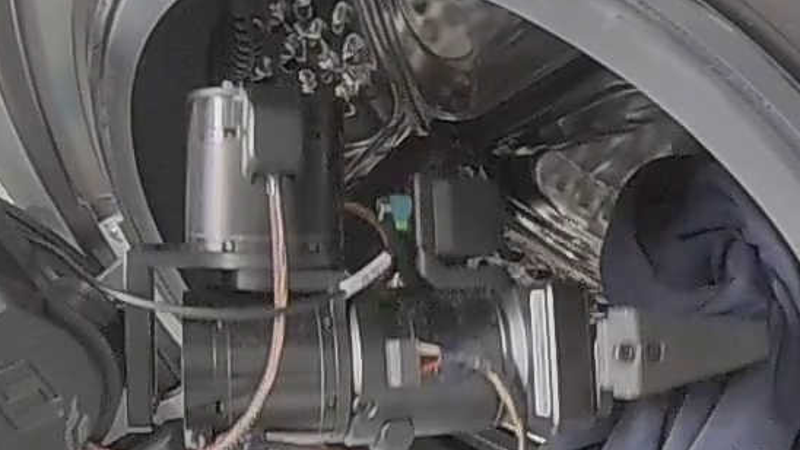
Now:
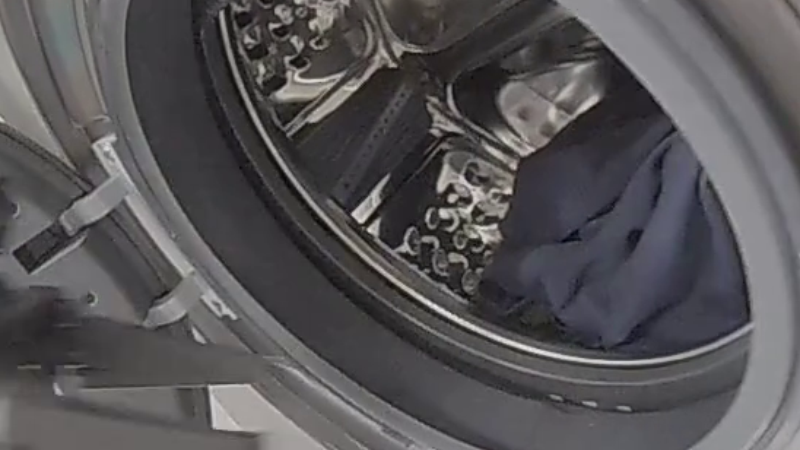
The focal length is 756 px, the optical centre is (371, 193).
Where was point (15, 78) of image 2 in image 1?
[17, 147]
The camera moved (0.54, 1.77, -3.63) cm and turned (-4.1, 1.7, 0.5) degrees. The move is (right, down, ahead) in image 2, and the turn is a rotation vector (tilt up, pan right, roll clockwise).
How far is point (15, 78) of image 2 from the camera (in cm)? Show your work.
In image 1: (17, 147)
Lens distortion: too large to triangulate
Depth: about 40.9 cm
